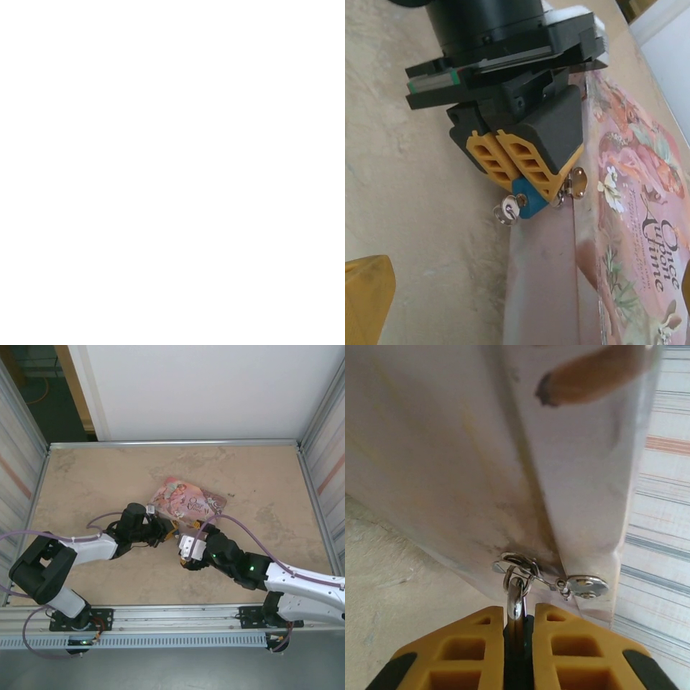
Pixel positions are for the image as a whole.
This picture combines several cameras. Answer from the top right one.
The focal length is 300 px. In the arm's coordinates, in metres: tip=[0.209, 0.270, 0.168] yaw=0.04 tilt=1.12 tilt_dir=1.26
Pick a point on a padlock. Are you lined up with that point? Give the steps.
Padlock: pixel (531, 204)
Where the gripper would land if lowered straight down: (409, 305)
Offset right in the picture ≈ 0.035 m
Offset up in the picture ≈ 0.051 m
Picture right, in the arm's axes = (cos(yaw), sin(yaw)) = (cos(0.04), sin(0.04)) = (0.999, 0.040)
Picture up, in the arm's axes = (-sin(yaw), cos(yaw)) = (-0.040, 0.999)
Move = offset right × picture right + offset up × picture up = 0.035 × (0.999, 0.040) + 0.051 × (-0.040, 0.999) = (0.033, 0.052) m
Target = tip + move = (0.209, 0.270) + (0.033, 0.052) = (0.242, 0.322) m
Length of the move = √(0.033² + 0.052²) = 0.062 m
Lined up (within 0.02 m)? 0.062 ≥ 0.02, so no
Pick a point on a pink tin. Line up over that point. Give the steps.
Pink tin: pixel (635, 210)
Where the gripper would land if lowered straight down: (409, 305)
Offset right in the picture ≈ 0.133 m
Offset up in the picture ≈ 0.069 m
Picture right, in the arm's axes = (cos(yaw), sin(yaw)) = (cos(0.04), sin(0.04)) = (0.999, 0.040)
Picture up, in the arm's axes = (-sin(yaw), cos(yaw)) = (-0.040, 0.999)
Move = offset right × picture right + offset up × picture up = 0.133 × (0.999, 0.040) + 0.069 × (-0.040, 0.999) = (0.130, 0.074) m
Target = tip + move = (0.209, 0.270) + (0.130, 0.074) = (0.339, 0.344) m
Length of the move = √(0.130² + 0.074²) = 0.150 m
Already lined up (within 0.02 m)? 0.150 ≥ 0.02, so no
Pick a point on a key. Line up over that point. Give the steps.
Key: pixel (505, 210)
Where the gripper would land if lowered straight down: (409, 305)
Offset right in the picture ≈ 0.019 m
Offset up in the picture ≈ 0.043 m
Picture right, in the arm's axes = (cos(yaw), sin(yaw)) = (cos(0.04), sin(0.04)) = (0.999, 0.040)
Picture up, in the arm's axes = (-sin(yaw), cos(yaw)) = (-0.040, 0.999)
Move = offset right × picture right + offset up × picture up = 0.019 × (0.999, 0.040) + 0.043 × (-0.040, 0.999) = (0.017, 0.044) m
Target = tip + move = (0.209, 0.270) + (0.017, 0.044) = (0.226, 0.314) m
Length of the move = √(0.017² + 0.044²) = 0.047 m
Already lined up (within 0.02 m)? 0.047 ≥ 0.02, so no
